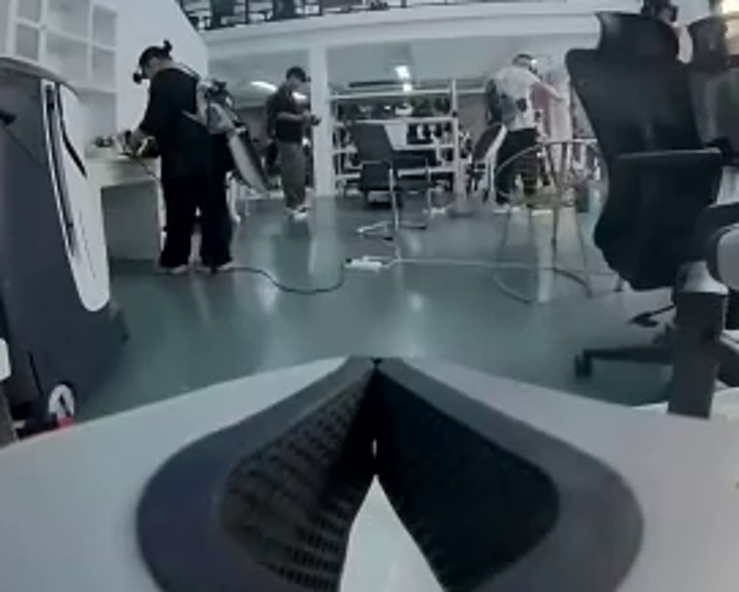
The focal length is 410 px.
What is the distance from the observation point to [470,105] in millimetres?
5577

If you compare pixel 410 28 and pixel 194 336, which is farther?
pixel 410 28

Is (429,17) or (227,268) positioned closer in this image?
(227,268)

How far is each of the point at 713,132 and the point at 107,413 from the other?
2093 mm

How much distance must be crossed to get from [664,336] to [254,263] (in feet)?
7.609

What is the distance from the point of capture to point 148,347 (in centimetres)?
159.3

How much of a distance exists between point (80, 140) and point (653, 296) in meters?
2.426

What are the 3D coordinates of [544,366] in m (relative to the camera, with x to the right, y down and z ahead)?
(0.581, 0.258, 1.390)

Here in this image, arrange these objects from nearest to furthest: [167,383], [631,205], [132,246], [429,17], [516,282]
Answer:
[631,205] → [167,383] → [516,282] → [132,246] → [429,17]

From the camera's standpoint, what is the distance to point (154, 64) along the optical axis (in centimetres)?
198.0

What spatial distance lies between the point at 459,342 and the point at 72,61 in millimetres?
2747

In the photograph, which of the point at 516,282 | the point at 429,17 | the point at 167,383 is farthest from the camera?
the point at 429,17

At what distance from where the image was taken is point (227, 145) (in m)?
2.230

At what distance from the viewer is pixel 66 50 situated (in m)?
1.902

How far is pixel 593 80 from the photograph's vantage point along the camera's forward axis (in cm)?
96.6

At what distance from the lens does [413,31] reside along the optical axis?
4761 mm

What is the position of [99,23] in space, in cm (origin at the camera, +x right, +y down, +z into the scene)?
(-190.0, -173.2, 208.9)

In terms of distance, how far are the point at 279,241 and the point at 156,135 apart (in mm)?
1446

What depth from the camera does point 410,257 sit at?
270.6 cm

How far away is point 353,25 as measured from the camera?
187.77 inches

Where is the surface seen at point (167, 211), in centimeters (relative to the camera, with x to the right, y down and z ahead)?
(-124.5, -46.7, 236.6)

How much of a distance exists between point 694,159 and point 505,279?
1.507m

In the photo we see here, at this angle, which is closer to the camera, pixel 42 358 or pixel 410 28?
pixel 42 358
